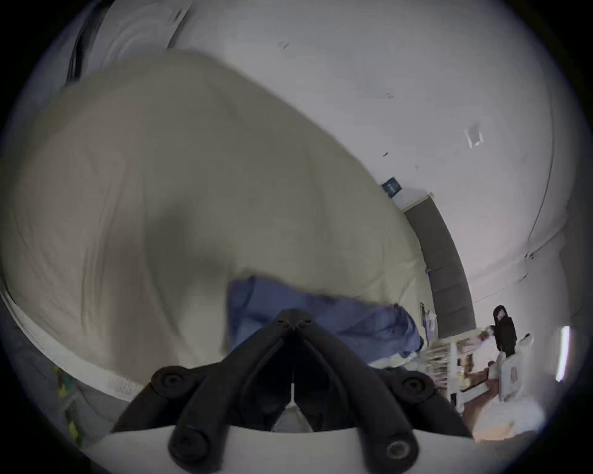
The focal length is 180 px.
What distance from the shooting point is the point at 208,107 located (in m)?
0.315

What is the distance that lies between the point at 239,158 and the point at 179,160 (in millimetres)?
121

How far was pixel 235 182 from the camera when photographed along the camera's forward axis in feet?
0.926

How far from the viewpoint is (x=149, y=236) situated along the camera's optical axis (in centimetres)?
15.9

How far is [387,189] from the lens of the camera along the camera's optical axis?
129.8 cm

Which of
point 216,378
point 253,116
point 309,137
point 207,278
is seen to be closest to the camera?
point 216,378

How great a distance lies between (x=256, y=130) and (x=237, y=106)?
117 mm

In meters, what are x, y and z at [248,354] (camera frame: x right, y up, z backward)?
(-0.021, -0.050, -0.063)

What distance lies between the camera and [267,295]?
0.229 metres

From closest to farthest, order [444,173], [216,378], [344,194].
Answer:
[216,378], [344,194], [444,173]

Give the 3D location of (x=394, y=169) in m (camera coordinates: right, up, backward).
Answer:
(0.745, 0.521, -1.146)

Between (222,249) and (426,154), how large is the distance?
146.9cm

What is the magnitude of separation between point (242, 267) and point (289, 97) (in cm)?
101.7

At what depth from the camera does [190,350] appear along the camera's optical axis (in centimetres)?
14.1

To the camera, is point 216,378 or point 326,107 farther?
point 326,107

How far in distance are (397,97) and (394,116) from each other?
0.133m

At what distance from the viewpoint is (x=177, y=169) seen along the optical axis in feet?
0.705

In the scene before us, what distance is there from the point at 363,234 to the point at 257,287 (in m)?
0.407

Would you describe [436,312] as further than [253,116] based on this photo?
Yes

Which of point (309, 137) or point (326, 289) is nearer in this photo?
point (326, 289)

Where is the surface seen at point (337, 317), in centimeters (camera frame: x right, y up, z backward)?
(7.5, -14.7, -29.7)

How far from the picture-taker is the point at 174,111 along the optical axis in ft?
0.798

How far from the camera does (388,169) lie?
45.18 inches
